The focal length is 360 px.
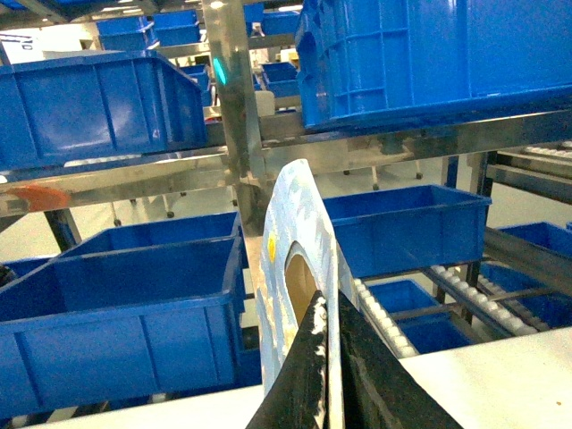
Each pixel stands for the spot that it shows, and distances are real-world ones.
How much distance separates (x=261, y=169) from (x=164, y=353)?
0.367m

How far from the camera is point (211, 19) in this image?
1.147 feet

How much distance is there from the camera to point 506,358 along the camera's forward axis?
527mm

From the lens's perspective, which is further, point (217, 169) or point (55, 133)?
point (55, 133)

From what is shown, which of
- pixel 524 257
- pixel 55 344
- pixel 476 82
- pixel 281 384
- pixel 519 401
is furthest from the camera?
pixel 524 257

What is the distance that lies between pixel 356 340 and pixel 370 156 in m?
0.354

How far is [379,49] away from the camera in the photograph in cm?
37.4

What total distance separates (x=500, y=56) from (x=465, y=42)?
0.045 meters

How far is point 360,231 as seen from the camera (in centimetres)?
94.2

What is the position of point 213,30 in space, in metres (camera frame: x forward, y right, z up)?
(0.352, -0.079, 0.187)

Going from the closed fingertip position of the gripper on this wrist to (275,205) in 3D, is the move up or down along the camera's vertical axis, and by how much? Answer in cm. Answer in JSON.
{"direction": "up", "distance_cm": 2.9}

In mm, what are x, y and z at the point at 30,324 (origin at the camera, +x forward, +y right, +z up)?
(542, -399, -160)

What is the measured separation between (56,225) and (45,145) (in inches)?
24.73

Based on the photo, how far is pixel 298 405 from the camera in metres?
0.061

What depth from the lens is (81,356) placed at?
0.568 m

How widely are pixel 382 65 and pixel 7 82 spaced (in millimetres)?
626

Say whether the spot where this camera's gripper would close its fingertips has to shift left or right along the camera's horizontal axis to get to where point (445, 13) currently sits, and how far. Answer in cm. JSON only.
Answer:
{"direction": "right", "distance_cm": 15.0}

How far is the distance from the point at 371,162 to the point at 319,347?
36.0cm

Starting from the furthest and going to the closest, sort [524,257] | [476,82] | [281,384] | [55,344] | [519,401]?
[524,257], [55,344], [519,401], [476,82], [281,384]

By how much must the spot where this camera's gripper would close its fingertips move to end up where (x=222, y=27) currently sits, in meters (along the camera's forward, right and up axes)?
(0.246, -0.078, 0.210)

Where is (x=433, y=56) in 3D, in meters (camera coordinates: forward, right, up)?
(0.381, 0.149, 0.175)

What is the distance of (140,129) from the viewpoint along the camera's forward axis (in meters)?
0.650

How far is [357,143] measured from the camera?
400mm

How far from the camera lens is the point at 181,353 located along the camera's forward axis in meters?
0.581

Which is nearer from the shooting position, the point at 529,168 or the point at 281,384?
the point at 281,384

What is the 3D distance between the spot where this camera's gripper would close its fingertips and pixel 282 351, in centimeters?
6.4

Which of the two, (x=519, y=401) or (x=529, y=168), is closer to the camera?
(x=519, y=401)
